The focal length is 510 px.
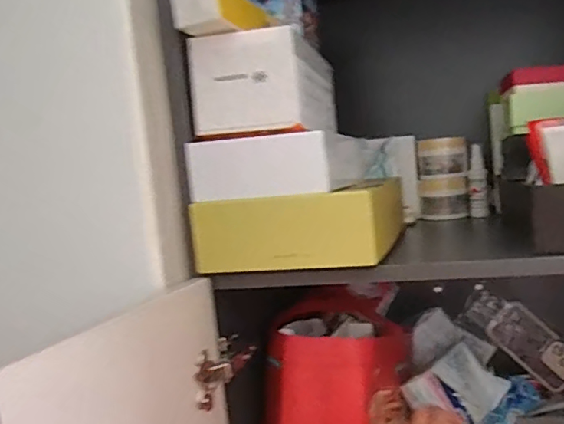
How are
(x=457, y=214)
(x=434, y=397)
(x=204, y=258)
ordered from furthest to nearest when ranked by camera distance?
(x=457, y=214) > (x=434, y=397) > (x=204, y=258)

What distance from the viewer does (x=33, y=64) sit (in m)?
0.735

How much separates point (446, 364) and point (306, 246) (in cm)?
33.7

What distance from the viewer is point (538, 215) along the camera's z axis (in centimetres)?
76.4

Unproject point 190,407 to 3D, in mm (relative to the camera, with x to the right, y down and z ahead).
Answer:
(-89, 197, 529)

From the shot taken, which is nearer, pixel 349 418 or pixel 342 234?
pixel 342 234

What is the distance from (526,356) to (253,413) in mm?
512

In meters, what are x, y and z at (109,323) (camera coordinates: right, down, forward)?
(-0.136, 0.091, 0.434)

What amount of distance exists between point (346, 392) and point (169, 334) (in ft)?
0.747

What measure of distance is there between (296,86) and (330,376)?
33.6 centimetres

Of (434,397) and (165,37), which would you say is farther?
(434,397)

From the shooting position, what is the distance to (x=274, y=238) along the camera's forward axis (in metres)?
0.536

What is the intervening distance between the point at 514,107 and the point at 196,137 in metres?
0.413

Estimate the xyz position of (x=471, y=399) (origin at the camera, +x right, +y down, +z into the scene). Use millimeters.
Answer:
(267, 265, 683)

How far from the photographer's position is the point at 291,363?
61.3cm

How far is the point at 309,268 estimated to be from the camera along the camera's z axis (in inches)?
20.56

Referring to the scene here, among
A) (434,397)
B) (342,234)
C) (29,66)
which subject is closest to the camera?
(342,234)

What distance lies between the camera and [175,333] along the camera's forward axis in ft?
1.667

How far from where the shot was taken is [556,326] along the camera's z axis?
2.781ft

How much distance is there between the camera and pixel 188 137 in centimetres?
57.0

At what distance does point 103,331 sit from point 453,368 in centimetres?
49.5

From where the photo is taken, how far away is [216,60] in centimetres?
55.3

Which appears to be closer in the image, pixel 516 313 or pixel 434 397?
pixel 434 397
